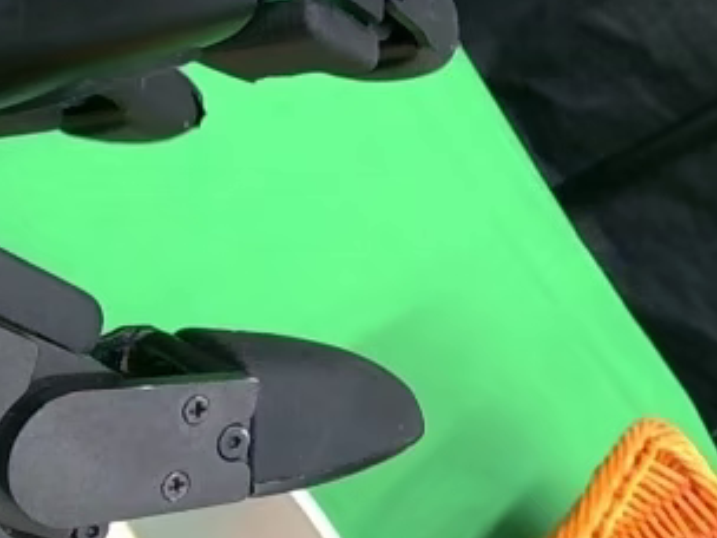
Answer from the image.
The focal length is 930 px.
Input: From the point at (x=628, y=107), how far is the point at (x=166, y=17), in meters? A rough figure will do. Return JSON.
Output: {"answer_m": 0.79}
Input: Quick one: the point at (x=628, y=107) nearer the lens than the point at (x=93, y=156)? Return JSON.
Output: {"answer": false}
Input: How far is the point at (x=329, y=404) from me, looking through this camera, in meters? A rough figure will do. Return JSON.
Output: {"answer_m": 0.14}
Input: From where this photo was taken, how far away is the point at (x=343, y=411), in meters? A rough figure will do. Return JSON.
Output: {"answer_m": 0.14}
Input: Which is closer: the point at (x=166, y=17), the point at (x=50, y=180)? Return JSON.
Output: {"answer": "point at (x=166, y=17)"}
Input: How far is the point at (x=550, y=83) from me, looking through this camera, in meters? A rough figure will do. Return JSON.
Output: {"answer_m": 0.85}
